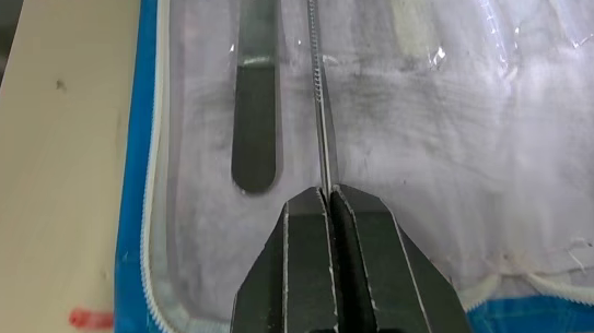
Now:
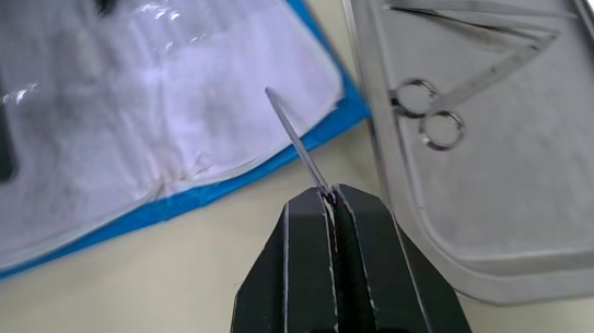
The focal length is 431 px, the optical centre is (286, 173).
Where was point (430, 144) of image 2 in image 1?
out of view
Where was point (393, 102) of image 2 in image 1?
out of view
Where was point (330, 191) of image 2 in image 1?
on the gripper
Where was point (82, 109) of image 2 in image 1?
[388, 106]
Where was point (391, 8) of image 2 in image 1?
out of view
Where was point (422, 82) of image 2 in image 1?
out of view
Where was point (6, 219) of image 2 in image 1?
[250, 255]
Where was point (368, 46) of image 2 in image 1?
out of view
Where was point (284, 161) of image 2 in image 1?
out of view
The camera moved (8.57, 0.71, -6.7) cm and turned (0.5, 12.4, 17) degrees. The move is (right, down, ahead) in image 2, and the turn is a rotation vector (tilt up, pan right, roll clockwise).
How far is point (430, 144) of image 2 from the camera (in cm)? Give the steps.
Same point in image 1: out of view, so can't triangulate
Depth by eye ≈ 22.4 cm
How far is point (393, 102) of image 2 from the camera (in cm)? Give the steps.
Same point in image 1: out of view, so can't triangulate
Depth by eye ≈ 22.8 cm
